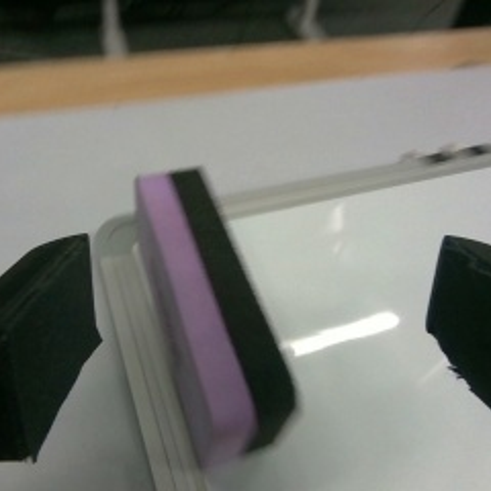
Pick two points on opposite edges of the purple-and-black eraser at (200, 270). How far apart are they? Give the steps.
True size ≈ 10.7 cm
Edge pixels: (171, 171), (253, 450)
Apparent size = √((253 − 171)² + (450 − 171)²) = 291 px
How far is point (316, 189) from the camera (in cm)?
25.6
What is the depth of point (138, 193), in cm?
18.2
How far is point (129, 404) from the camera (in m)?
0.178
